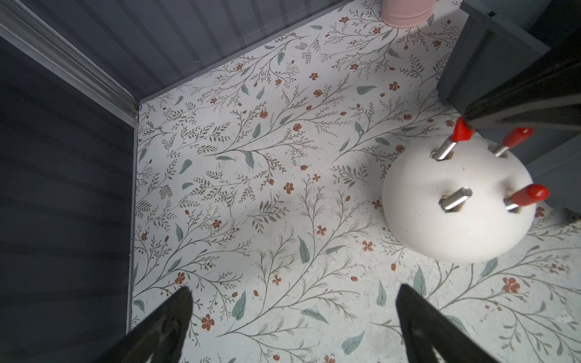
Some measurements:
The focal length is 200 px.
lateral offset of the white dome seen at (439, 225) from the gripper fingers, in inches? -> Right 4.9 inches
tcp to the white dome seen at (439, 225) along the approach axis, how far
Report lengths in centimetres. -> 7.3 centimetres
